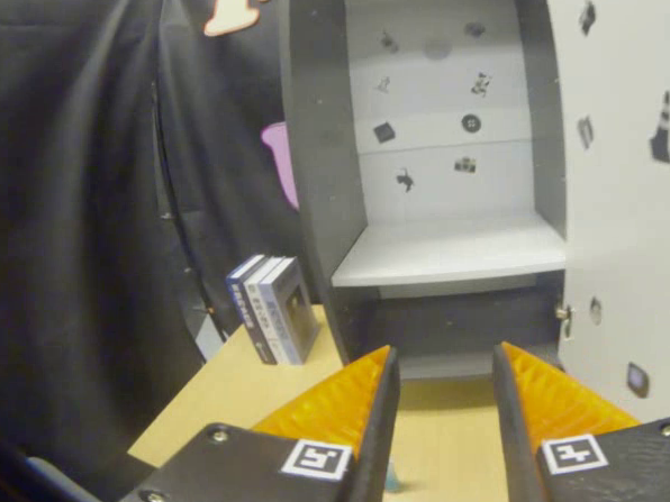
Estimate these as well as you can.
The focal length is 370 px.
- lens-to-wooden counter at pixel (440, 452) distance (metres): 0.507
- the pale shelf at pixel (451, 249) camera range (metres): 0.562
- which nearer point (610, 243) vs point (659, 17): point (659, 17)
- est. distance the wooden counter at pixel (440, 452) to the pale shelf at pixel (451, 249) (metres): 0.393
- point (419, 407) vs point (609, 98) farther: point (419, 407)
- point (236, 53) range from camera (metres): 0.855
